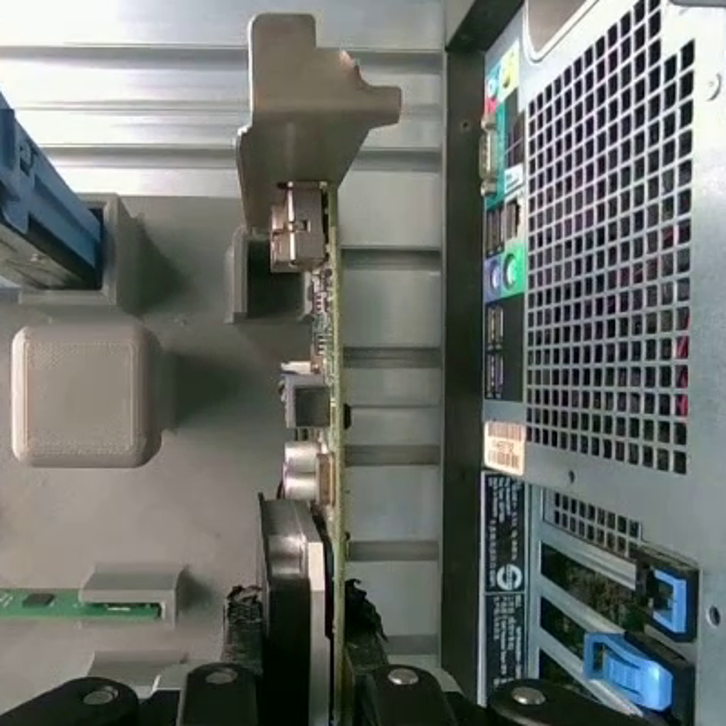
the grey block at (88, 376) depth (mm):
145
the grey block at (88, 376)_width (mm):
29
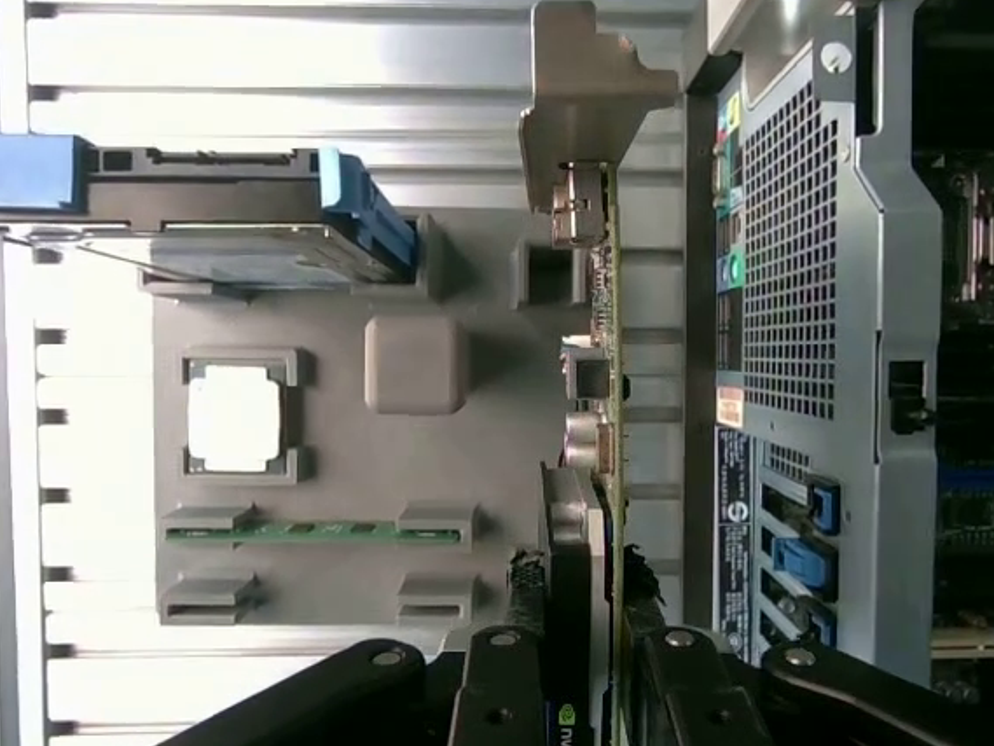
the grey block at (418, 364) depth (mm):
203
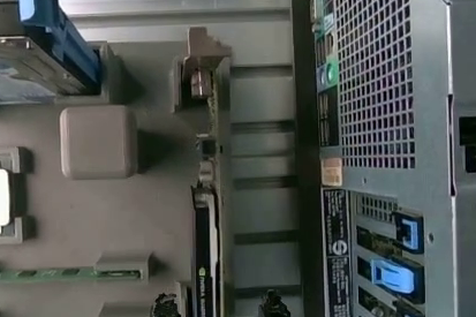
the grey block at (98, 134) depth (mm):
178
